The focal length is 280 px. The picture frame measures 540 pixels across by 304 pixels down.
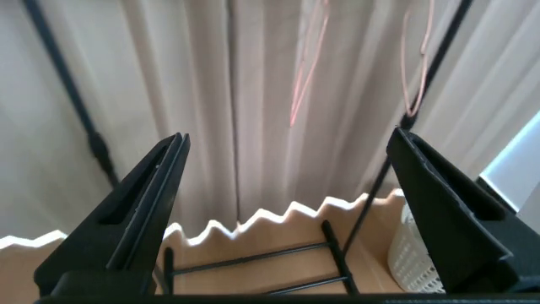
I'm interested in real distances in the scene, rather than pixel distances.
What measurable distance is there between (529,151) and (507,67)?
0.57m

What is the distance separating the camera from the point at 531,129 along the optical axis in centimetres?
131.1

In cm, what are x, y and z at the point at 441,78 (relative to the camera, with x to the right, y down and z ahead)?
(64.5, -26.9, 100.9)

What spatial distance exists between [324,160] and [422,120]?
440mm

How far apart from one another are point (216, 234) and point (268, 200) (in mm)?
305

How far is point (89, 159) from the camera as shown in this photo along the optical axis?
0.95m

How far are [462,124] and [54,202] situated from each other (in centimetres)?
175.8

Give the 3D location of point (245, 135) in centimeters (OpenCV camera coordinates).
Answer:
(-7.5, -5.6, 97.4)

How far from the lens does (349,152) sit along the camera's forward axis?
4.163 feet

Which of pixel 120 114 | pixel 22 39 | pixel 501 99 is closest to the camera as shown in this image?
pixel 22 39

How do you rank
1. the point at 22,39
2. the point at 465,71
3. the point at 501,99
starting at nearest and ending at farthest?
the point at 22,39 < the point at 465,71 < the point at 501,99

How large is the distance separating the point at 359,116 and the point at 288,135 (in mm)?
321

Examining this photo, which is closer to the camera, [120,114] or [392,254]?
[120,114]

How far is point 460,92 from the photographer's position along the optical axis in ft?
3.58

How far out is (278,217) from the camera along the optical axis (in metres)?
1.42

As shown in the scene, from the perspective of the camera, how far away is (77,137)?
0.88 m

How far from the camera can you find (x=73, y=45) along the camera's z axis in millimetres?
685

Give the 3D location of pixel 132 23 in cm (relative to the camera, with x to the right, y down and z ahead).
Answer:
(-32.9, -31.6, 67.9)

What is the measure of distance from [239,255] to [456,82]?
3.789 feet

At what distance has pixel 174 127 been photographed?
899 millimetres

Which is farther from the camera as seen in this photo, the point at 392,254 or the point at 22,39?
the point at 392,254

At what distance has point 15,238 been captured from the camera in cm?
121.7
